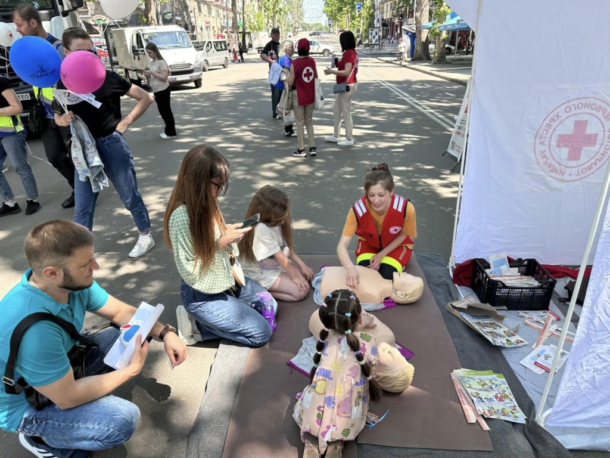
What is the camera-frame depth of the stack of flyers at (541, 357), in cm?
270.1
